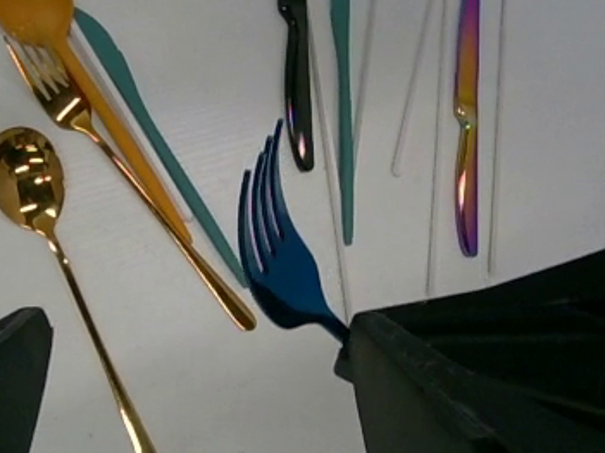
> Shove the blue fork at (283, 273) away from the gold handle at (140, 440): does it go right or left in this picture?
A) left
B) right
B) right
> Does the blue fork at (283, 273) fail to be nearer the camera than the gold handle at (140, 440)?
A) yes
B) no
B) no
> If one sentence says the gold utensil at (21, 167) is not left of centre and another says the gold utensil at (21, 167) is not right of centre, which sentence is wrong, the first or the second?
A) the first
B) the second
A) the first
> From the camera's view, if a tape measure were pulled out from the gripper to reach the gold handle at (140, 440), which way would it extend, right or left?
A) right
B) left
B) left
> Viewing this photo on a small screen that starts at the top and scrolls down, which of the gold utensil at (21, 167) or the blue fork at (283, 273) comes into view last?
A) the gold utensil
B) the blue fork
B) the blue fork
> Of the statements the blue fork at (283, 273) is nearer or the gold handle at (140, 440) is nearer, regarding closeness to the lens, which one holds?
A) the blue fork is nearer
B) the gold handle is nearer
A) the blue fork is nearer
